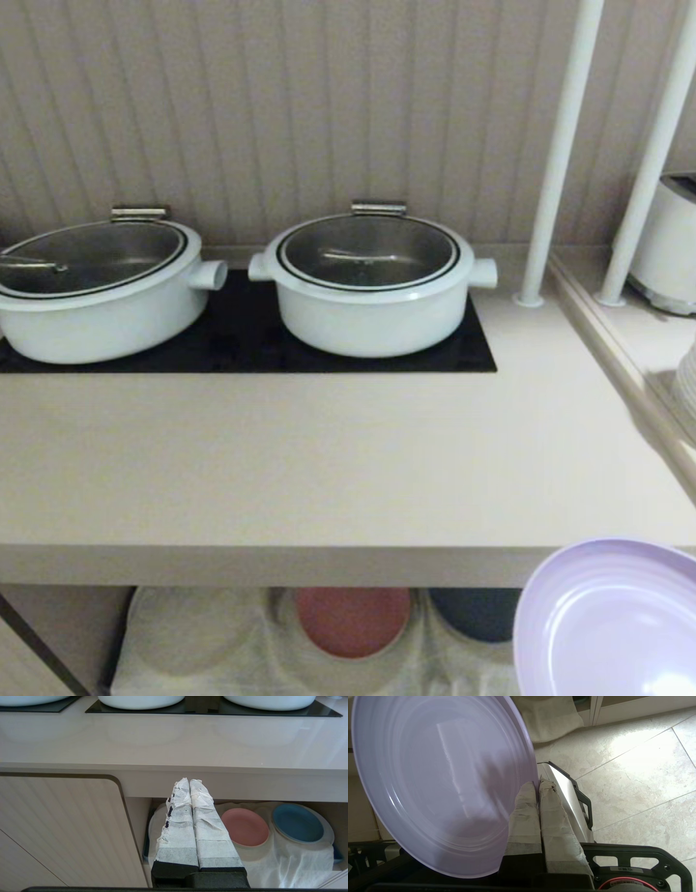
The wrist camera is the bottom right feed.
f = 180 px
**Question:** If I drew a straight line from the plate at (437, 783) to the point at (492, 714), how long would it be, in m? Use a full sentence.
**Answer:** The Euclidean distance from the plate at (437, 783) to the point at (492, 714) measures 0.10 meters.

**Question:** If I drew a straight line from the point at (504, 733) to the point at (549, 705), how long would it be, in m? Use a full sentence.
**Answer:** The Euclidean distance from the point at (504, 733) to the point at (549, 705) measures 0.49 meters.

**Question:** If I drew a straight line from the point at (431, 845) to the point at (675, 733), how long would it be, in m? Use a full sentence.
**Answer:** The Euclidean distance from the point at (431, 845) to the point at (675, 733) measures 1.11 meters.

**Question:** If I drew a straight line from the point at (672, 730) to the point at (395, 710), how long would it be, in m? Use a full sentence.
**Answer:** The Euclidean distance from the point at (672, 730) to the point at (395, 710) measures 1.10 meters.

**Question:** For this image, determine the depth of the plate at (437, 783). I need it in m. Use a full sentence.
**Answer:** The plate at (437, 783) is at a depth of 0.19 meters.

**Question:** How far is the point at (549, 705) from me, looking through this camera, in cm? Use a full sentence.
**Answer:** The point at (549, 705) lies at roughly 56 centimeters from the camera.

